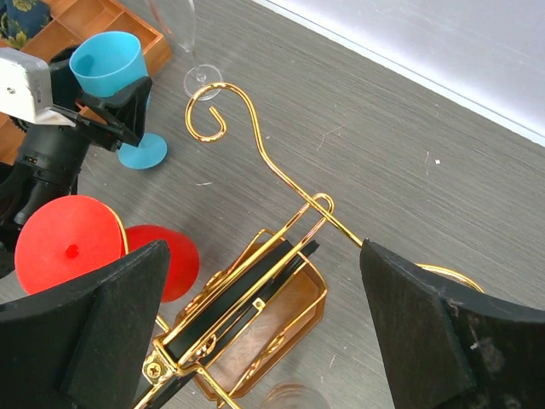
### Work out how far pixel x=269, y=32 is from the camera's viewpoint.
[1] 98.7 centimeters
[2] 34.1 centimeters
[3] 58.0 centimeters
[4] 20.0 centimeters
3

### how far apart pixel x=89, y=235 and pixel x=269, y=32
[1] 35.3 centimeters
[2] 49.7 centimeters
2

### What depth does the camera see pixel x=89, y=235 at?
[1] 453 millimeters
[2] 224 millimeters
2

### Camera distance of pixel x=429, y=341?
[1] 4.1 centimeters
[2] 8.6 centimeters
2

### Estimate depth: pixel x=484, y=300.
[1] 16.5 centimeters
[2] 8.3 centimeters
2

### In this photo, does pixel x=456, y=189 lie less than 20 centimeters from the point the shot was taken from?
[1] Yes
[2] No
2

